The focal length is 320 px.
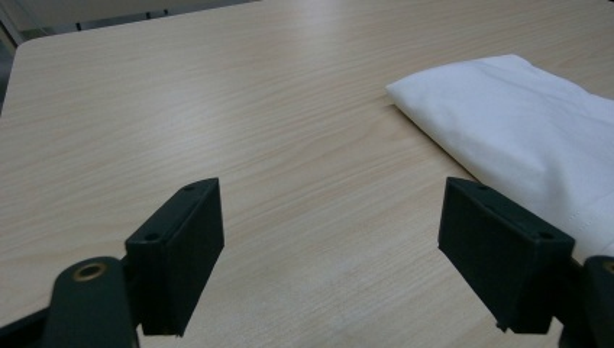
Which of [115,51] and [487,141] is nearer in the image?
[487,141]

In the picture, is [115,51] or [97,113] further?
[115,51]

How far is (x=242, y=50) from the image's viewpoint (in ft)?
1.199

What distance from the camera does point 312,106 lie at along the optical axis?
28.6 cm

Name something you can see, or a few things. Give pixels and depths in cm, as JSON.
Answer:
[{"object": "cloth", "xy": [522, 137], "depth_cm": 21.1}]

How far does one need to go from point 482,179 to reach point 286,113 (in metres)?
0.163

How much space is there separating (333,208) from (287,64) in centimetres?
19.8

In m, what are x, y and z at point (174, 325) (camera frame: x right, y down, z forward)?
(-0.030, 0.034, 0.070)

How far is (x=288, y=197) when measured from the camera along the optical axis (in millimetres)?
212

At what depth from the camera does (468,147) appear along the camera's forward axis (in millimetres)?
221

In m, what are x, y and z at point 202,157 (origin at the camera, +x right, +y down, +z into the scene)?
(-0.080, -0.013, 0.239)

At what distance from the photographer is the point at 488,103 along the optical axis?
0.241 m

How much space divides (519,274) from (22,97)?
39.8 cm

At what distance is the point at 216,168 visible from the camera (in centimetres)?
23.0

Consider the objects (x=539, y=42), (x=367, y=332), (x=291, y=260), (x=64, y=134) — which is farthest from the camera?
(x=539, y=42)

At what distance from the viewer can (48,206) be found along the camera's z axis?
20.6 centimetres

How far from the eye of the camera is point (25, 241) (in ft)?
0.616

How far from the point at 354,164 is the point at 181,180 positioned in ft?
0.410
